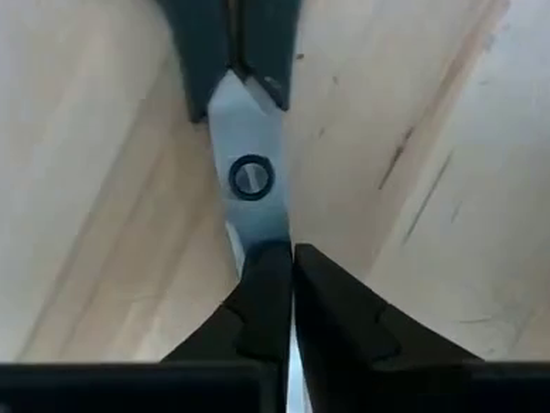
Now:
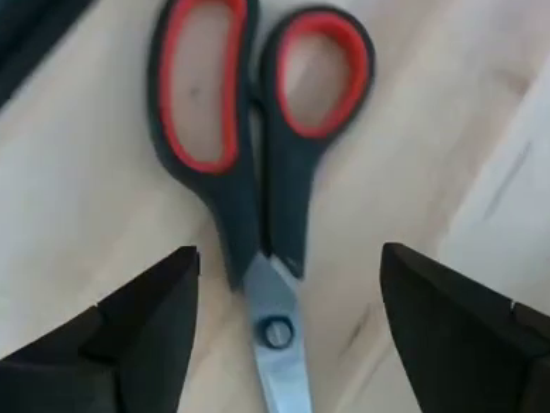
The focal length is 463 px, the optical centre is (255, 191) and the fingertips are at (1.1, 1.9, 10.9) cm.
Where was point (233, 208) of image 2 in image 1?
[194, 7]
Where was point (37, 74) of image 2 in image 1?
out of view
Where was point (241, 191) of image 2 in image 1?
out of view
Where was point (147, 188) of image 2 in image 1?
[96, 1]
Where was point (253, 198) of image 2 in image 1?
out of view
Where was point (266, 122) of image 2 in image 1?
out of view
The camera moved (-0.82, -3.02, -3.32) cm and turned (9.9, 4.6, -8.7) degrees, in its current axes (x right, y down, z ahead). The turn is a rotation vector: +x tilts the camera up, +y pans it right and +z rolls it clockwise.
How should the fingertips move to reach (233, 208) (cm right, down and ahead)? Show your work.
In image 1: (194, 7)
Lens distortion: small
Without the rotation = (194, 7) rotated by (-9.9, -4.6, 8.7) degrees = (182, 83)
Parallax in y = 83 - 208 = -125 px
Pixels from centre = 83 - 191 = -108 px
Depth = (focal length * move down - pixels from centre * move ahead) / parallax = (463 * (-3.02) - (-108) * (-3.32)) / (-125) = (-1398.26 - 358.56) / (-125) = -1756.82 / (-125) = 14.1 cm
Right of the camera = (x - centre x) * depth / focal length = (233 - 255) * 14.1 / 463 = -0.7 cm
Down from the camera = (y - centre y) * depth / focal length = (208 - 191) * 14.1 / 463 = 0.5 cm
Offset = (right, down, depth) - fingertips = (-0.7, 0.5, 14.1) - (1.1, 1.9, 10.9) = (-1.8, -1.4, 3.2) cm
Between the fingers? no
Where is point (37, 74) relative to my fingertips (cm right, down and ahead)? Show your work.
In image 1: out of view, so can't triangulate
Depth by eye ≈ 14.3 cm
Right of the camera = (x - centre x) * depth / focal length = (37 - 255) * 14.3 / 463 = -6.7 cm
Down from the camera = (y - centre y) * depth / focal length = (74 - 191) * 14.3 / 463 = -3.6 cm
Offset = (right, down, depth) - fingertips = (-6.7, -3.6, 14.3) - (1.1, 1.9, 10.9) = (-7.8, -5.5, 3.4) cm
Between the fingers? no
